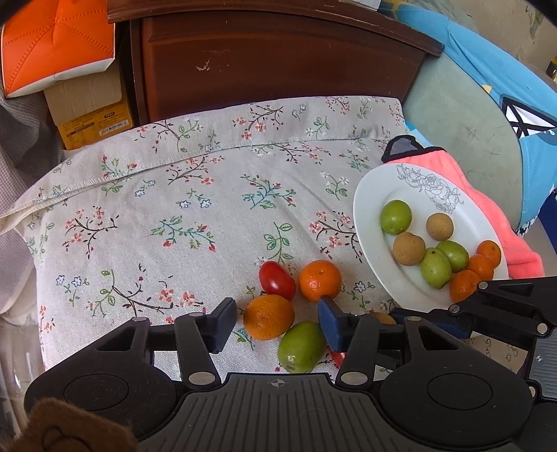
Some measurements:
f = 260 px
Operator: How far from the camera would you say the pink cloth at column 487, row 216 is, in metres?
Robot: ~0.251 m
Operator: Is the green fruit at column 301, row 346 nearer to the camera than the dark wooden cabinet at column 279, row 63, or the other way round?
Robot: the green fruit
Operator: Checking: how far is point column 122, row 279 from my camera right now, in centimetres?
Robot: ~16.2 cm
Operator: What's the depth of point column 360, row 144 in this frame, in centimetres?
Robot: ~32.1 cm
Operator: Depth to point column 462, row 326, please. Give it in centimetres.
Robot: ~12.1 cm
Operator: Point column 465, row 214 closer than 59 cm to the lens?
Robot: yes
